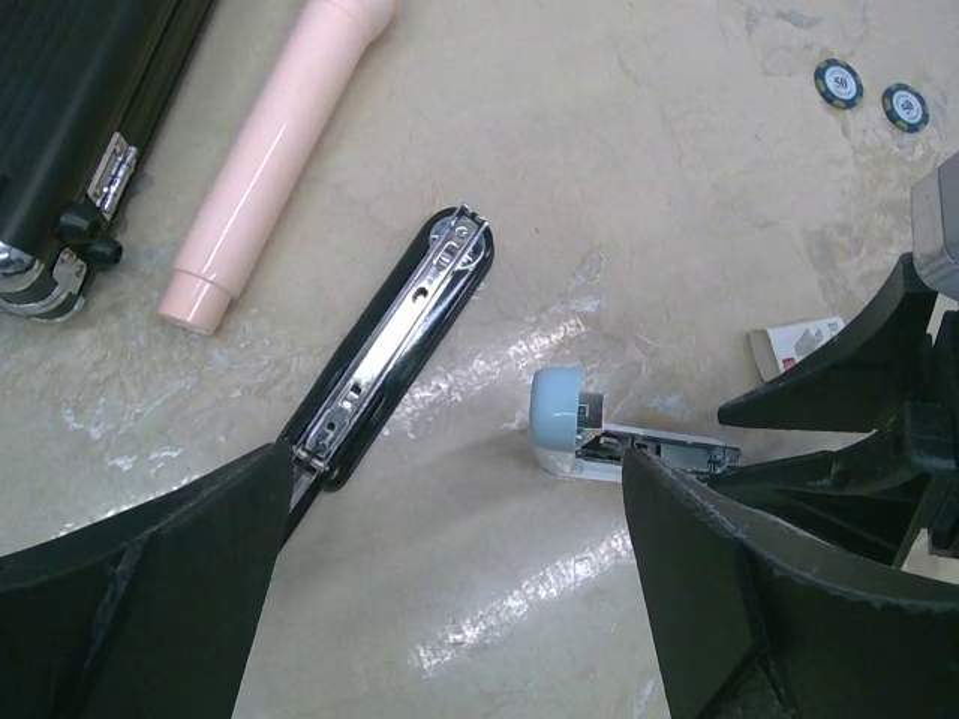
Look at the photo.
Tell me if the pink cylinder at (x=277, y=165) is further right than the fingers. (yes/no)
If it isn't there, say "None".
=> no
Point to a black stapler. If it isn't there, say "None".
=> (x=391, y=345)
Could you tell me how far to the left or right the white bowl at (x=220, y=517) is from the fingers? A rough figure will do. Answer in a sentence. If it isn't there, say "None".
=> None
